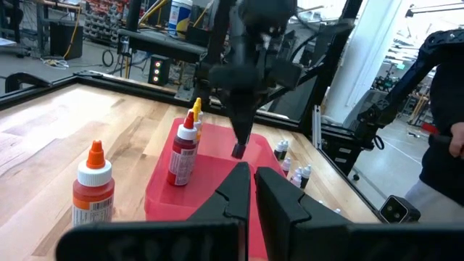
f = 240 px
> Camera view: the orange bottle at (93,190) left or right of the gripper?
left
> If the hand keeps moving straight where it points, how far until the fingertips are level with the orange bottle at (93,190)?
about 9.9 cm
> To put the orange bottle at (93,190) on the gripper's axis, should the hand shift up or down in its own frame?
down
